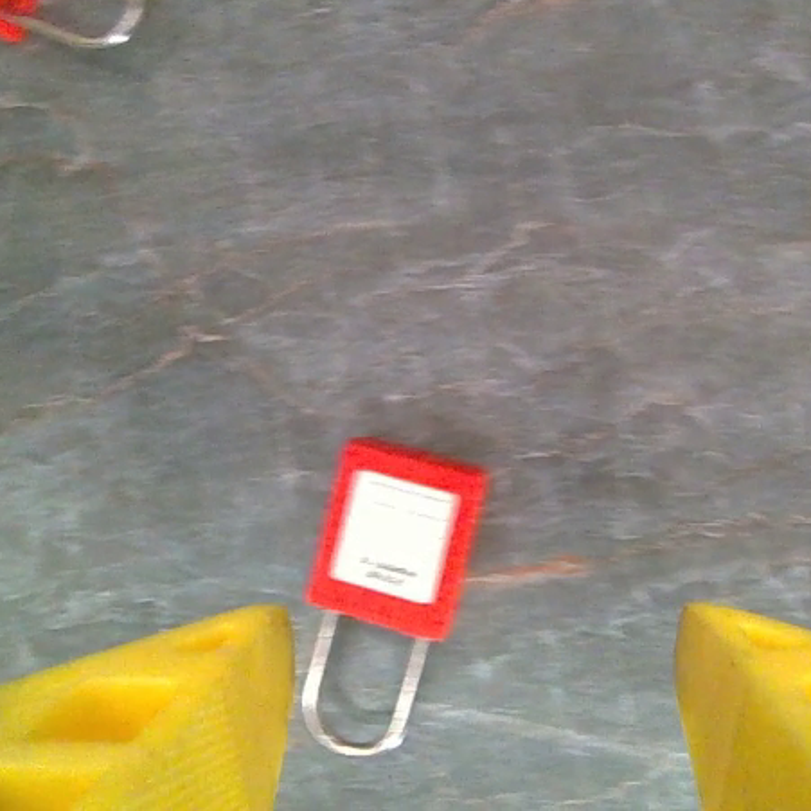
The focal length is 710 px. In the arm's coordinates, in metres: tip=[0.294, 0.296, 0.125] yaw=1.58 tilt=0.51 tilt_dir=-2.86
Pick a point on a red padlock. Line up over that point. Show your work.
Red padlock: at (398, 538)
Where the gripper would land: (542, 512)
Offset right in the picture: about -0.036 m
Offset up in the picture: about -0.005 m
Picture right, in the arm's axes = (cos(yaw), sin(yaw)) = (cos(1.58), sin(1.58)) = (-0.009, 1.000)
Picture up, in the arm's axes = (-sin(yaw), cos(yaw)) = (-1.000, -0.009)
Move = offset right * picture right + offset up * picture up = -0.036 * (-0.009, 1.000) + (-0.005) * (-1.000, -0.009) = (0.005, -0.036) m
Target = tip + move = (0.294, 0.296) + (0.005, -0.036) = (0.299, 0.260) m
Distance to move = sqrt(0.005^2 + (-0.036)^2) = 0.036 m
Lined up before moving (within 0.02 m)? 0.036 >= 0.02, so no
